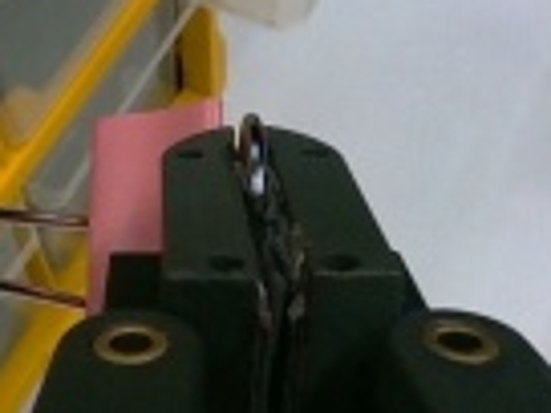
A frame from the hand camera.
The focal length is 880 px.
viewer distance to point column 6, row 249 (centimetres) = 27.4
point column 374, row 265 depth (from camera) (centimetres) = 8.5
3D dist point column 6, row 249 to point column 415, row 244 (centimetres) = 19.2
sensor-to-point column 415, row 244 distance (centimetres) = 39.8
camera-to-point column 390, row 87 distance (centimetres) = 44.4
